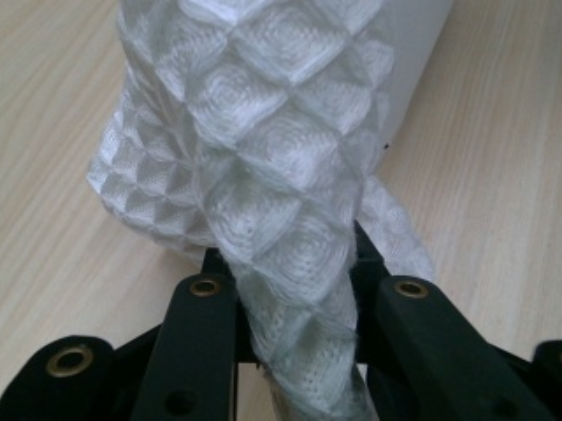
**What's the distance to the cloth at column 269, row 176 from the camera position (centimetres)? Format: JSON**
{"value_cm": 6.5}

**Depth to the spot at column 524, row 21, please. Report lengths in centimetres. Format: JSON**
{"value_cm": 22.7}

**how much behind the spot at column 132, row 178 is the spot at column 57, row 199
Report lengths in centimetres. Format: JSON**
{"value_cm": 8.1}

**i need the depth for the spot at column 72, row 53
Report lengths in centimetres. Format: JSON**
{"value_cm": 22.0}

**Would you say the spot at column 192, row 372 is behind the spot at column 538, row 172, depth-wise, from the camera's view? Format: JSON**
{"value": false}

